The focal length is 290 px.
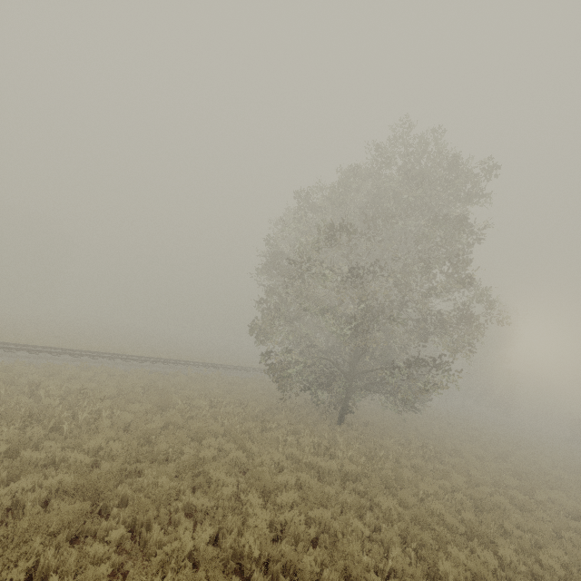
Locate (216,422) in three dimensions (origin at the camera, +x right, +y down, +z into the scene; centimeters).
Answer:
(-322, 575, 1266)

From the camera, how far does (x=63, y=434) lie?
901cm

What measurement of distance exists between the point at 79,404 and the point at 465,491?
593 inches

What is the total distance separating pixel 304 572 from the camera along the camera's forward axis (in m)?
5.73

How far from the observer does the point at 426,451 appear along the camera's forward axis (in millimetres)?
14859

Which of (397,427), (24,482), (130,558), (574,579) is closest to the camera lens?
(130,558)

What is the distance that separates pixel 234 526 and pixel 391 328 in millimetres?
17025

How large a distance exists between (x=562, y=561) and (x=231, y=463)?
31.8ft

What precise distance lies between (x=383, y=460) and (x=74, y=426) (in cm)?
1177

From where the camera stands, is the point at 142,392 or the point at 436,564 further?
the point at 142,392

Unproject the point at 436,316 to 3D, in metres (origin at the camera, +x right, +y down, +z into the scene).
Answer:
(7.99, 1.42, 15.94)

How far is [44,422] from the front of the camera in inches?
357

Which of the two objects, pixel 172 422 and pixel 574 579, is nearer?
pixel 574 579

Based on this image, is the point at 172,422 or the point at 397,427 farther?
the point at 397,427

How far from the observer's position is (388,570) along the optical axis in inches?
261

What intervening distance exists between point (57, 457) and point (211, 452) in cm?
412

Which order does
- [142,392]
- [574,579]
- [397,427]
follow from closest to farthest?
[574,579], [142,392], [397,427]

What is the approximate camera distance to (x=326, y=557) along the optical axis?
252 inches

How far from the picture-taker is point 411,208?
15.2 metres

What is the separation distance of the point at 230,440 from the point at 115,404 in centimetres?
506

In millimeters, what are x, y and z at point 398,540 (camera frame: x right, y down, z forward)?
(2728, 6289, 7305)

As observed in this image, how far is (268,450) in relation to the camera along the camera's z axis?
11328 millimetres
